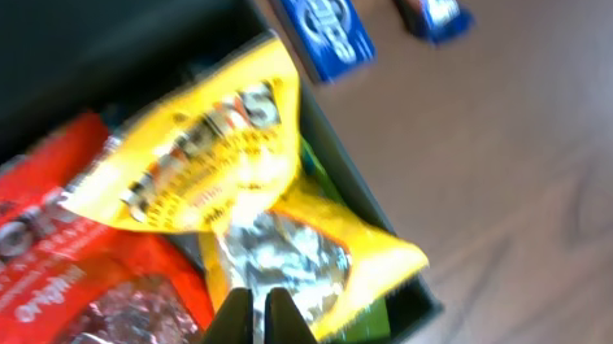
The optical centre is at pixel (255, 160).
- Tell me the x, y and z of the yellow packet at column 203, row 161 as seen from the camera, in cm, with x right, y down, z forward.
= (-2.2, 0.1, 17.6)
